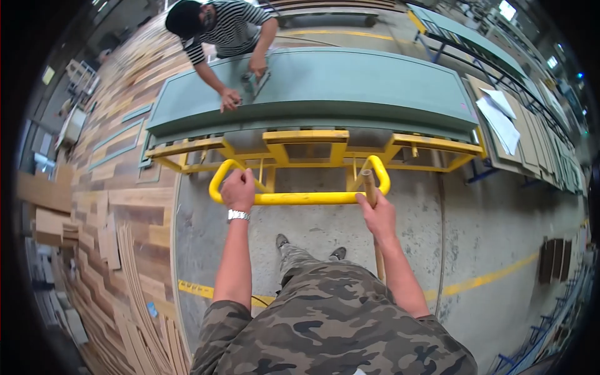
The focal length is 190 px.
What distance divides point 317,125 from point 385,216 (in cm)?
66.6

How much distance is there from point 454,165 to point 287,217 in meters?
1.373

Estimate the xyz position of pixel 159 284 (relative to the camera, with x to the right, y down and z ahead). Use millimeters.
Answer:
(-1536, 878, 1347)

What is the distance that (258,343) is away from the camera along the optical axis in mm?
195

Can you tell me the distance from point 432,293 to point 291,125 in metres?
1.710

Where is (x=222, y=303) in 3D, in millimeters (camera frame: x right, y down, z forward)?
(-174, 208, 309)

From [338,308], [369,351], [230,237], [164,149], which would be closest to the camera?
[369,351]

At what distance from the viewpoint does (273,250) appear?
4.739 ft

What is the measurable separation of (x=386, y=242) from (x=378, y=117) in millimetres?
779

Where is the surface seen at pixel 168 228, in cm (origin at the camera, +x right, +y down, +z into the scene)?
(-135.9, 28.5, 144.9)

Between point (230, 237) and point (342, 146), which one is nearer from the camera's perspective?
point (230, 237)

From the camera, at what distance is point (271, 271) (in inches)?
55.11

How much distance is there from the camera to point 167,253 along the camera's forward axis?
4.593 ft

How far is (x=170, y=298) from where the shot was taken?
4.322ft

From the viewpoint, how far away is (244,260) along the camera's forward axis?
427 millimetres

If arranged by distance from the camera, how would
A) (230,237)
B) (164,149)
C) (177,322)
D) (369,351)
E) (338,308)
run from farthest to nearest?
1. (177,322)
2. (164,149)
3. (230,237)
4. (338,308)
5. (369,351)

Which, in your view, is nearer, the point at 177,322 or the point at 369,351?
the point at 369,351

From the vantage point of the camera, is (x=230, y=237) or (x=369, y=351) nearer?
(x=369, y=351)

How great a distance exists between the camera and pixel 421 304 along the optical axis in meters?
0.363

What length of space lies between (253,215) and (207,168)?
0.626 metres

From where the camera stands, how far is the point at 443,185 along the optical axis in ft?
4.640

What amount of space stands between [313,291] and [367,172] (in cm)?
29.5

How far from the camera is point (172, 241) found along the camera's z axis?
56.34 inches
